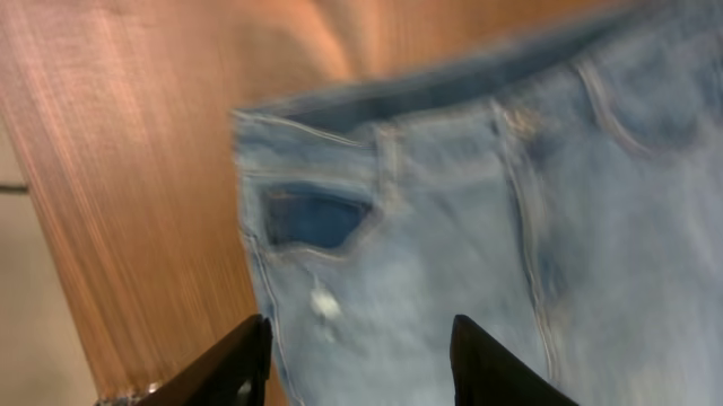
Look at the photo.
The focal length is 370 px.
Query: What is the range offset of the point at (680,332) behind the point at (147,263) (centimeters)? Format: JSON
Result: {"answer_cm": 8.4}
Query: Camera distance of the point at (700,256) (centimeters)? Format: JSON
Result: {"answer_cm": 32.7}
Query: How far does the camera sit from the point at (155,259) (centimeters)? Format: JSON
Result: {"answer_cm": 25.8}
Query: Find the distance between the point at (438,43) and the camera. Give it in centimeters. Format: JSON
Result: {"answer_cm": 25.7}
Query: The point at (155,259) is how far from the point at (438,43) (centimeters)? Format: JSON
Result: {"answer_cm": 25.2}
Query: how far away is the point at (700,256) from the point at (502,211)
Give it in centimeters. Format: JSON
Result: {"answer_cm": 20.3}
